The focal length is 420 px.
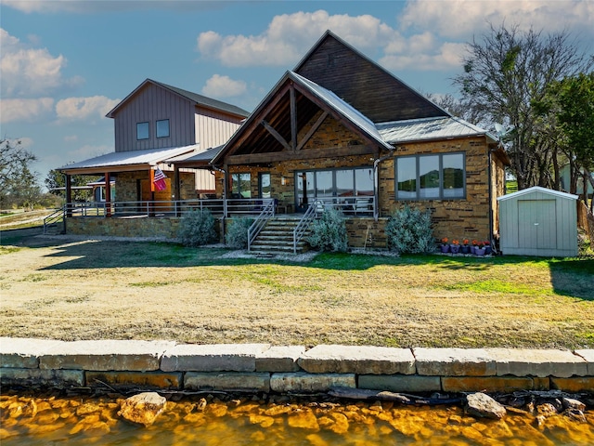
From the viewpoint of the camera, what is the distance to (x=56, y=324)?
6363mm

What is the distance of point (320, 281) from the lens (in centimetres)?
934

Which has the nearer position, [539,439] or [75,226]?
[539,439]

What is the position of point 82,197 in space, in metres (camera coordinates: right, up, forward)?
(-23.30, 2.77, 45.75)

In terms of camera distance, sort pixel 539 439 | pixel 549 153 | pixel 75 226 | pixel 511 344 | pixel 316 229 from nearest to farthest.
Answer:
pixel 539 439 < pixel 511 344 < pixel 316 229 < pixel 75 226 < pixel 549 153

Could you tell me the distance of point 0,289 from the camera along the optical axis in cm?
914

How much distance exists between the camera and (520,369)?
14.8 ft

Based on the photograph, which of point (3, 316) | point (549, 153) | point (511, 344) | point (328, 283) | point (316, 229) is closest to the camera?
point (511, 344)

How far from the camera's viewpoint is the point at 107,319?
21.6 feet

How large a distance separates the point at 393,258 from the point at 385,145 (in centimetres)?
388

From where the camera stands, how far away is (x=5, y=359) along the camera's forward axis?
5238mm

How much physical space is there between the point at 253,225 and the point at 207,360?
1001 centimetres

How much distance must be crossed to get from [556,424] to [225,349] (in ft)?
11.6

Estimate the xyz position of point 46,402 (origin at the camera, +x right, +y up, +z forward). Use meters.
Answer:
(-2.90, -2.08, 4.89)

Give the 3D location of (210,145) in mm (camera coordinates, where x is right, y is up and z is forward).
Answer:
(-5082, 4538, 24703)

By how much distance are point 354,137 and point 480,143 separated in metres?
5.05

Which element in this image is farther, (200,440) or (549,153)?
(549,153)

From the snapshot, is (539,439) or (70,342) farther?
(70,342)

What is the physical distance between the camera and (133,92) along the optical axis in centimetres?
2450

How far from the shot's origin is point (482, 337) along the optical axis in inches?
210

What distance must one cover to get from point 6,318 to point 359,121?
12.2 m

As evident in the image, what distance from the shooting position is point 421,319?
6.19 meters

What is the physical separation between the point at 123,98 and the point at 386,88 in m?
15.5
